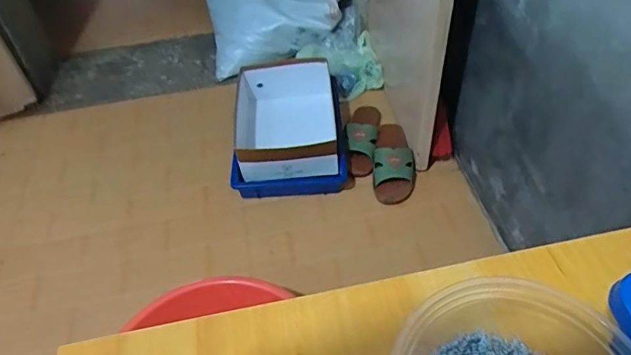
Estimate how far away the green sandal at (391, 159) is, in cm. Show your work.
Edges: (393, 123), (393, 204)
Actual size ≈ 18.3 cm
Apparent size = 204 - 123 = 81 px
Focal length ≈ 490 px
Depth = focal length * actual size / apparent size = 490 * 18.3 / 81 = 110.7 cm
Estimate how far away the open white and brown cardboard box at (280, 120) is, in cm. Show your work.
Edges: (286, 62), (286, 179)
Actual size ≈ 27.6 cm
Apparent size = 179 - 62 = 117 px
Depth = focal length * actual size / apparent size = 490 * 27.6 / 117 = 115.6 cm
